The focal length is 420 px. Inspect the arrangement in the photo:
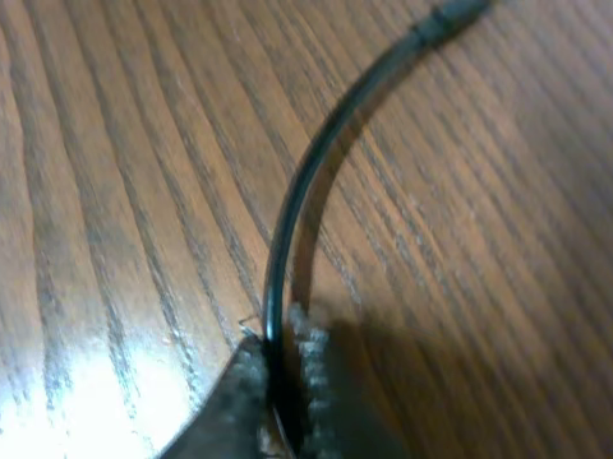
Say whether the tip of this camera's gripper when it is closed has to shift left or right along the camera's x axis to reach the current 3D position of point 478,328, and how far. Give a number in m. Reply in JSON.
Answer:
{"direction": "right", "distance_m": 0.048}

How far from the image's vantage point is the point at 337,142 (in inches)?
4.40

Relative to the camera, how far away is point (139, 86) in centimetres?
11.8

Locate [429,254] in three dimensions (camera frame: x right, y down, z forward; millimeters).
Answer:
(30, 6, 105)

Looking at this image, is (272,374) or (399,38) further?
(399,38)

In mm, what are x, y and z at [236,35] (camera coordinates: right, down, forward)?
(-21, -57, 120)

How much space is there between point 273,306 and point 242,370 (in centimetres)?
2.0

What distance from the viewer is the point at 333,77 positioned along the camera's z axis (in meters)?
0.116

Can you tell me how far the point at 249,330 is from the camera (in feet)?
0.335

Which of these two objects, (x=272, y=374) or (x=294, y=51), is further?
(x=294, y=51)

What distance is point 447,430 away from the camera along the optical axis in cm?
9.6

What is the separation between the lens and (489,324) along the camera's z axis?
0.101 metres

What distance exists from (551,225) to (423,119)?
4.1 centimetres

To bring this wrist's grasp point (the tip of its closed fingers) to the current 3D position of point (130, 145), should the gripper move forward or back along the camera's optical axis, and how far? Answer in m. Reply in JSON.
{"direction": "forward", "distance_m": 0.019}

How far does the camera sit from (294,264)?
105 mm

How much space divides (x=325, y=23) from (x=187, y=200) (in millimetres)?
65

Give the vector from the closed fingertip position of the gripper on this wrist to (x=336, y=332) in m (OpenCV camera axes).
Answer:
(0.014, -0.009, 0.007)

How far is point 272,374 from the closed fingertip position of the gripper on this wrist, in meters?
0.003

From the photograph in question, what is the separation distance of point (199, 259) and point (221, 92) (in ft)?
0.158

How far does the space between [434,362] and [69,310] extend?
9.3 cm

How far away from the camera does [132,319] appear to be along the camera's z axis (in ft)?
0.340

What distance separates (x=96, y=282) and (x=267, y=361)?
51mm

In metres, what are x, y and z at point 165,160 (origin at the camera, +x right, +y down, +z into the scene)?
(-0.039, -0.019, 0.113)

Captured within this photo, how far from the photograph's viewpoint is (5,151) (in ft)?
0.378
